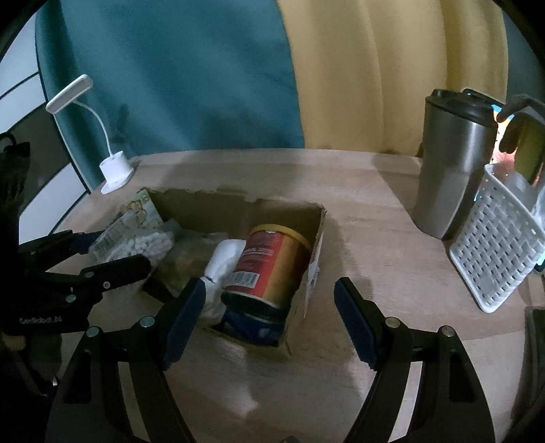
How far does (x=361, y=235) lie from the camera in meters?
0.232

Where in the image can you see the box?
(314, 246)

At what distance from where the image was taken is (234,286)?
0.428 ft

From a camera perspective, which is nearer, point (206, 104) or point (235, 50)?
point (235, 50)

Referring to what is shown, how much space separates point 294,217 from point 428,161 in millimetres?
161

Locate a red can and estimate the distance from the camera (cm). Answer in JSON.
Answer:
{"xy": [268, 266], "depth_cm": 13.7}

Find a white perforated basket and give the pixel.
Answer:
(500, 246)

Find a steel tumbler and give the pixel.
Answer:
(450, 163)

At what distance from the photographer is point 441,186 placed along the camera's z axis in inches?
6.38

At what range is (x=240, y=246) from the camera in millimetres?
195

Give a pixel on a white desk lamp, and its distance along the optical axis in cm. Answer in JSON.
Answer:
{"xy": [114, 170], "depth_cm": 44.8}

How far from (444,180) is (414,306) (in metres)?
0.129

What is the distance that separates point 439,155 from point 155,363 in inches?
9.99

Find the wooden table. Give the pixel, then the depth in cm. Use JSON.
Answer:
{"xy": [368, 211], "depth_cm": 25.8}

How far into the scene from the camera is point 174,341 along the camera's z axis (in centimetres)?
6.7

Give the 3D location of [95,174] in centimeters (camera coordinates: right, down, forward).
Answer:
(-58.3, -16.0, 50.6)

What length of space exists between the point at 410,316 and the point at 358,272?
7.3 centimetres

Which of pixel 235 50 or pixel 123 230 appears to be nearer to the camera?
pixel 123 230

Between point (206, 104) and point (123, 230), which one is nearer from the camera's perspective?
point (123, 230)

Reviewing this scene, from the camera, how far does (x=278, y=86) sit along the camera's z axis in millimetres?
333

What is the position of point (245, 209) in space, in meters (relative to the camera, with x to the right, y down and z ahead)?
(-0.026, -0.013, 0.211)

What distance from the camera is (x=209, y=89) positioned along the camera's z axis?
0.364 meters

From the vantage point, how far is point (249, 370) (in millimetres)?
146
